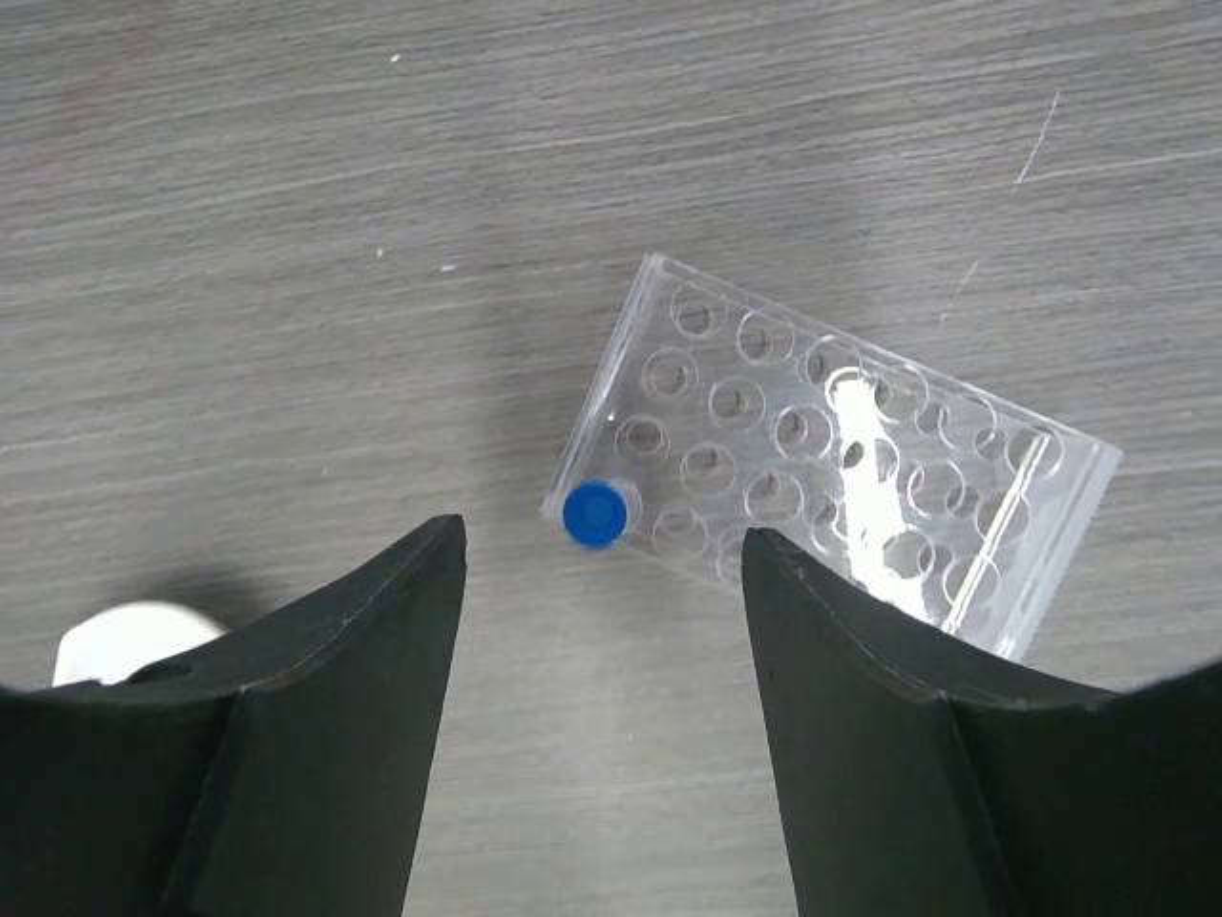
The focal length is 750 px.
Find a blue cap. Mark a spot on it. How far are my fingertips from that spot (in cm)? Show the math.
Where the fingertips would meet: pixel (599, 548), depth ≈ 14.9 cm
Blue cap: pixel (596, 511), depth ≈ 14.7 cm
Forward = object depth − fingertip depth = 14.7 − 14.9 = -0.2 cm
Right of the fingertips ≈ -0.1 cm
Down from the fingertips ≈ -0.8 cm
Straight-line distance = √(forward² + right² + down²) = √((-0.2)² + (-0.1)² + (-0.8)²) = 0.8 cm
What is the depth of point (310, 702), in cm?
7.6
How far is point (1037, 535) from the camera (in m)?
0.225
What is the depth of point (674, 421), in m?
0.229
